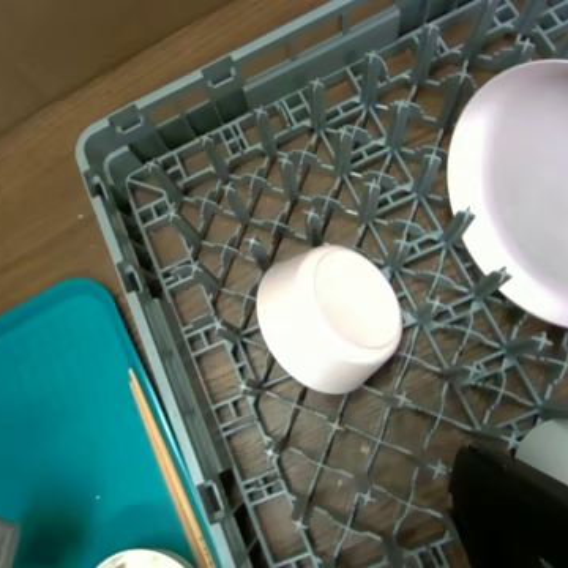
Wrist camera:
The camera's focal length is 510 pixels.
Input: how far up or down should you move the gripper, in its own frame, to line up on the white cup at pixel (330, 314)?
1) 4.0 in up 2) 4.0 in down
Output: 2
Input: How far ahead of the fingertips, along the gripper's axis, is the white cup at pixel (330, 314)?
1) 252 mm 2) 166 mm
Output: 1
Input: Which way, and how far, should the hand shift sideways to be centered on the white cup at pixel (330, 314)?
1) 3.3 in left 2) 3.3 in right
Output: 2
